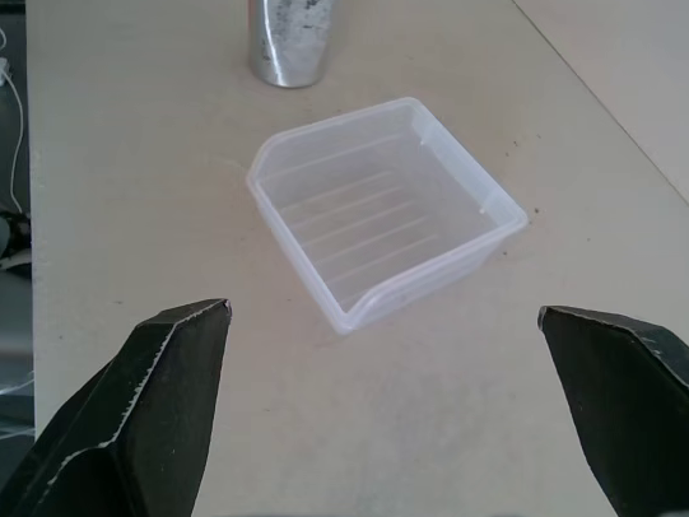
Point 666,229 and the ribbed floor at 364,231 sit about 0.243 m from each other.
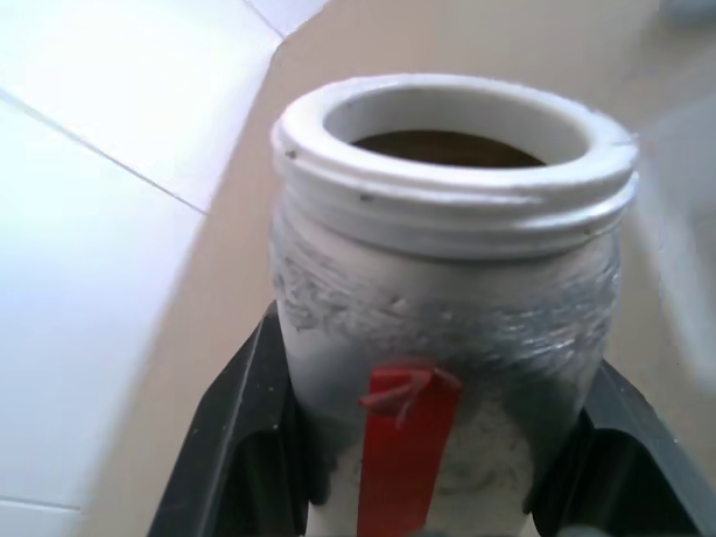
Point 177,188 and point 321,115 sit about 0.674 m from each other.
